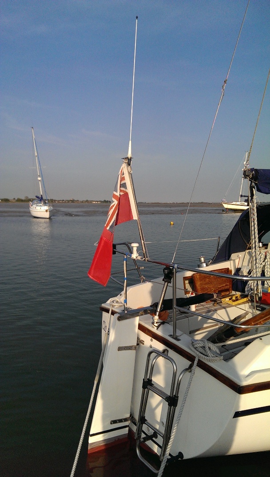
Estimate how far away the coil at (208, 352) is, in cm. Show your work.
Edges: (190, 343), (222, 358)
Actual size ≈ 23.9 cm
Apparent size = sqrt((222 - 190)^2 + (358 - 343)^2) = 35 px
Focal length ≈ 350 px
Depth = focal length * actual size / apparent size = 350 * 23.9 / 35 = 239.0 cm
